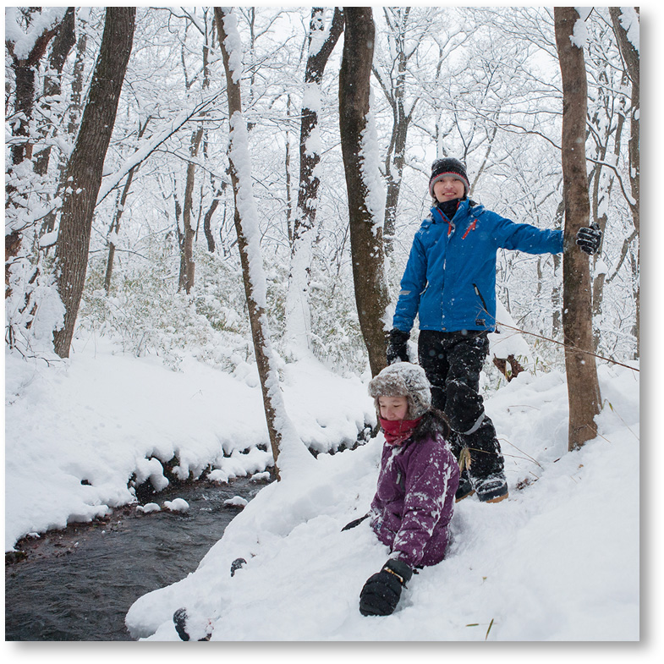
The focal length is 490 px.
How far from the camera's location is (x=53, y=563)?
321 cm

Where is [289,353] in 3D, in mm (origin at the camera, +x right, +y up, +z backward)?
(-714, -357, -8359)

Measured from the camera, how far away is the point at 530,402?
4.01 metres

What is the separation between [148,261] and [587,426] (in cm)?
968

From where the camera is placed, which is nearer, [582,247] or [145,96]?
[582,247]

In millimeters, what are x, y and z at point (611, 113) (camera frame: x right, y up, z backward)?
(5534, 4313, -9781)

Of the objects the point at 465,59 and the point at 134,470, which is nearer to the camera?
the point at 134,470

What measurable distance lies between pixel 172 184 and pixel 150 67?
697cm

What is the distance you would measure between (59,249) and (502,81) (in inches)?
369

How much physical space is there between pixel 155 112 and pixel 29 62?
99.3 inches

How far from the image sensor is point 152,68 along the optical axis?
415 inches

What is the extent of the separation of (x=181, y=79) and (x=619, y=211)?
11711 mm

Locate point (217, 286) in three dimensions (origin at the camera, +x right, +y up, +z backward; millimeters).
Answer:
(-2306, 922, -9992)

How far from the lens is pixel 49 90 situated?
6707mm

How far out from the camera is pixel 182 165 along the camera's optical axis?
50.0ft

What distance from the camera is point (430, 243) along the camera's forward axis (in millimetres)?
2734

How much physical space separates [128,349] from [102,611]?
4.54 meters

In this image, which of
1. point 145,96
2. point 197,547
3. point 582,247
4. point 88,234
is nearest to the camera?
point 582,247

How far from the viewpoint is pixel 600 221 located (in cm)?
1041

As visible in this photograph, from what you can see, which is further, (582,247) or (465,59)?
(465,59)

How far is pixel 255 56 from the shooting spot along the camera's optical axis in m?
9.91

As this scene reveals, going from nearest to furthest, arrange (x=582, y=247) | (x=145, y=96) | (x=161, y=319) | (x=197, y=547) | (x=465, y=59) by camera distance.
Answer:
(x=582, y=247)
(x=197, y=547)
(x=161, y=319)
(x=145, y=96)
(x=465, y=59)

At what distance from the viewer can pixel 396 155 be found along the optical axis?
40.3 feet
